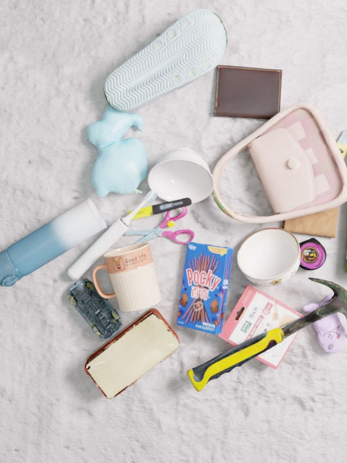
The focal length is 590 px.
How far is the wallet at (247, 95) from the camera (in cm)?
108.7
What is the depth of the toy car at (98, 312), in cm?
108.6
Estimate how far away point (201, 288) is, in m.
1.06
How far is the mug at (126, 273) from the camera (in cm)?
106.1
